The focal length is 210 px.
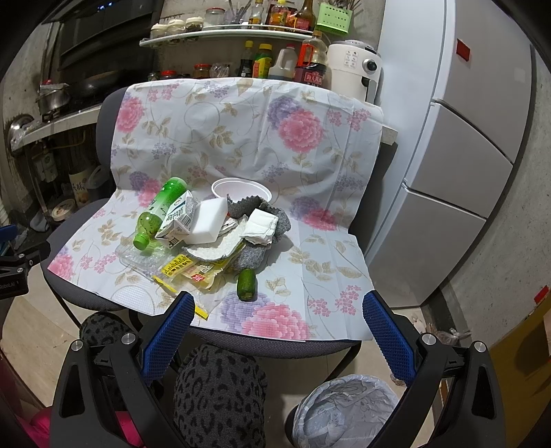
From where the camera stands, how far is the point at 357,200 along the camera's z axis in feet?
1.80

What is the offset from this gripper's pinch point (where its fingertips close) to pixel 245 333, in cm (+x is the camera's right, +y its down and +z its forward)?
(-5.2, 11.6, 17.4)

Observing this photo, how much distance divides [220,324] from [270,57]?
3.104 ft

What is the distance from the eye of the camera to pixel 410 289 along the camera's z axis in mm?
805

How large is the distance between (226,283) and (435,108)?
25.17 inches

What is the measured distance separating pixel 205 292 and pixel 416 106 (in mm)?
712

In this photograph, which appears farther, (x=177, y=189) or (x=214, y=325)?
(x=177, y=189)

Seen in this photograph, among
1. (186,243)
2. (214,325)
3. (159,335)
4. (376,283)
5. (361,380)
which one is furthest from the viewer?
(376,283)

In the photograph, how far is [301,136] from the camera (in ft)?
1.59

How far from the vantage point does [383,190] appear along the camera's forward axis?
64.5 centimetres

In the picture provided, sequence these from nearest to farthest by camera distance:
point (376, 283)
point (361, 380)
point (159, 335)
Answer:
point (159, 335), point (361, 380), point (376, 283)

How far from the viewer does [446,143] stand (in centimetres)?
39.3

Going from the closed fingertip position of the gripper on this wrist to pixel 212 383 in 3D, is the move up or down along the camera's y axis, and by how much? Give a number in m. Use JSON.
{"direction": "down", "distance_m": 0.192}

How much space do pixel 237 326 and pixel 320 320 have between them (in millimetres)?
139

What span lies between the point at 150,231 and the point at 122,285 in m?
0.12

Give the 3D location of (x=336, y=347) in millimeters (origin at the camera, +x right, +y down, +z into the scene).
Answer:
(99, 187, 308)

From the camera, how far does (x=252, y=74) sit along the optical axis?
709 millimetres

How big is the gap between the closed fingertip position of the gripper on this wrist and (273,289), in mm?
257

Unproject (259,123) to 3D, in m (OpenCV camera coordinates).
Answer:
(-0.044, -0.273, 0.470)

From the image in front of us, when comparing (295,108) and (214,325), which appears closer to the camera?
(214,325)

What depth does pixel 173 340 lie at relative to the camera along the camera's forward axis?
3.17 inches

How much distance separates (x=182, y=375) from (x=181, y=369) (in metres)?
0.02

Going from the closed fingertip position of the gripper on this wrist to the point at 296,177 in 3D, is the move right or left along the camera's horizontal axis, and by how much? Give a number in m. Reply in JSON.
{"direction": "right", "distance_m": 0.048}

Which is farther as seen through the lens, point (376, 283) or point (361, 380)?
point (376, 283)

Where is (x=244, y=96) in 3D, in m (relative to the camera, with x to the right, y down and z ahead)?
(-0.081, -0.340, 0.440)

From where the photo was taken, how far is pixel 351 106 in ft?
1.47

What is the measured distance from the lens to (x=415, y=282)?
771mm
